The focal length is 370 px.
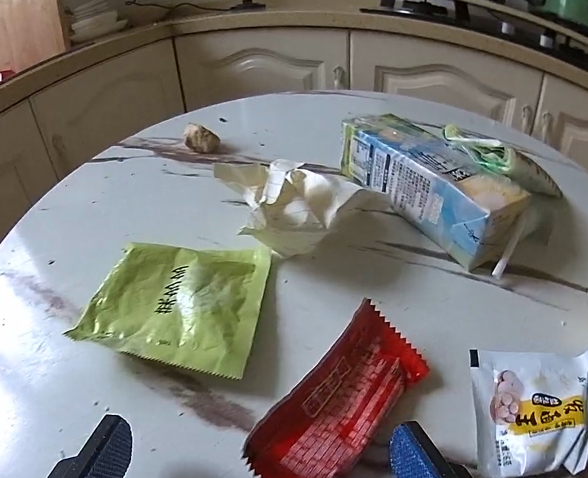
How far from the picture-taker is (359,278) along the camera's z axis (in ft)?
0.70

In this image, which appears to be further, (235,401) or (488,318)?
(488,318)

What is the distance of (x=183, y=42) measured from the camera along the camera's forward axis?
2.729 feet

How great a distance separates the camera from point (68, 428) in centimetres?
14.0

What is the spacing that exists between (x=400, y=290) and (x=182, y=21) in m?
0.87

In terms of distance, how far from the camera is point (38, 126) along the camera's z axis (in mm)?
496

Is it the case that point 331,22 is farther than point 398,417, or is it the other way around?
point 331,22

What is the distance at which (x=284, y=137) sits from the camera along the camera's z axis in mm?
374

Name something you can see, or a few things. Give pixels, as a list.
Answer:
- milk carton (432,190)
- green packet (178,312)
- red wrapper (335,415)
- green pot (585,14)
- white snack packet (530,415)

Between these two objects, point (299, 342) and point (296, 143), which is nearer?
point (299, 342)

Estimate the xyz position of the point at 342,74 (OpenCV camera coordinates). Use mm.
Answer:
(114, -373, 808)

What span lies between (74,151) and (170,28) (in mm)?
410

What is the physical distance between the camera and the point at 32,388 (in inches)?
6.16

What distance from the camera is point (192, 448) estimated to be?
136mm

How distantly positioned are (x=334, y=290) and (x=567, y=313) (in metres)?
0.15

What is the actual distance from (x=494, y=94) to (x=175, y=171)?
726mm

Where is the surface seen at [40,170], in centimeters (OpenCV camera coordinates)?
(-39.5, -13.2, 51.7)

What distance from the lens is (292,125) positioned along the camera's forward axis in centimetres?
39.9
